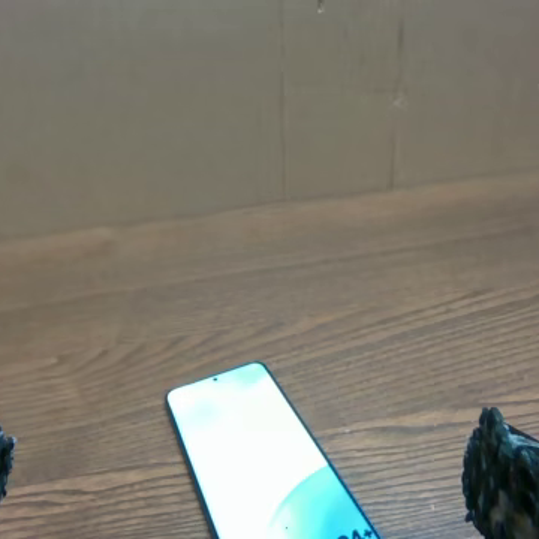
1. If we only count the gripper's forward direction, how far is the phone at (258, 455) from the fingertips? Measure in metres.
0.138 metres.
